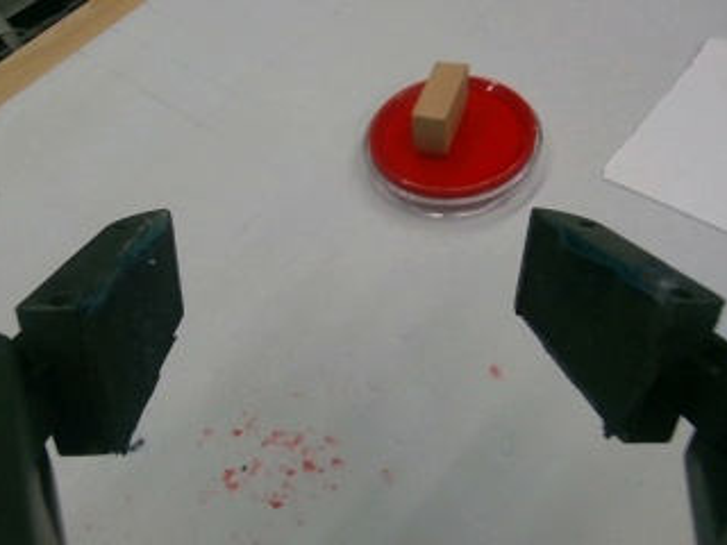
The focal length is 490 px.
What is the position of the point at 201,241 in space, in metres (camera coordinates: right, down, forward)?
(-0.079, -0.015, 0.234)

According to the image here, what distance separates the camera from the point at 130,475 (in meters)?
0.180

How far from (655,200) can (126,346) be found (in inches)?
8.36

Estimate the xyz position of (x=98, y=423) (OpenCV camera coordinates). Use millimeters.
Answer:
(-41, 24, 73)

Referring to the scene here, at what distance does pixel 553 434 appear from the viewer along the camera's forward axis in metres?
0.171

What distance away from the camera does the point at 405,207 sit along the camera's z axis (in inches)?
8.99

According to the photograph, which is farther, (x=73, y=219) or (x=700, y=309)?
(x=73, y=219)

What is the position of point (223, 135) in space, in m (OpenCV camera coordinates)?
(-0.079, -0.078, 0.271)

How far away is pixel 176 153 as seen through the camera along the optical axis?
0.885 ft

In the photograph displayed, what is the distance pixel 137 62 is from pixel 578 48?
0.898 ft

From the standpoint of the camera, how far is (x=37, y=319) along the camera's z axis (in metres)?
0.067

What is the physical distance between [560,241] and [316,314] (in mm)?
124

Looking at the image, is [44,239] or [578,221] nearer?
[578,221]

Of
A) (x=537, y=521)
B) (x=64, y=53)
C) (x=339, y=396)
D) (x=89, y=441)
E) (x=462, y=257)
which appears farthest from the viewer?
(x=64, y=53)

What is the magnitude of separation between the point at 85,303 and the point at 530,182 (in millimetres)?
200

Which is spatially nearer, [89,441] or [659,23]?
[89,441]

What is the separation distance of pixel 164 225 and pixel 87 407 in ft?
0.134

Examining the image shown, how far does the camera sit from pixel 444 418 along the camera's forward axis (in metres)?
0.178

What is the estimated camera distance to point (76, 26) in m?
0.386

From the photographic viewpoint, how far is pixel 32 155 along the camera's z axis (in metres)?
0.288

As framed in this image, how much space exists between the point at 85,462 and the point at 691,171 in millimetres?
276

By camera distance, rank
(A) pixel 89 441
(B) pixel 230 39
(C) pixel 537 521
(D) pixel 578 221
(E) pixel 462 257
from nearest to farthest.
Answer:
(A) pixel 89 441 < (D) pixel 578 221 < (C) pixel 537 521 < (E) pixel 462 257 < (B) pixel 230 39

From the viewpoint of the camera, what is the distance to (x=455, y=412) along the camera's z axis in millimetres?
179
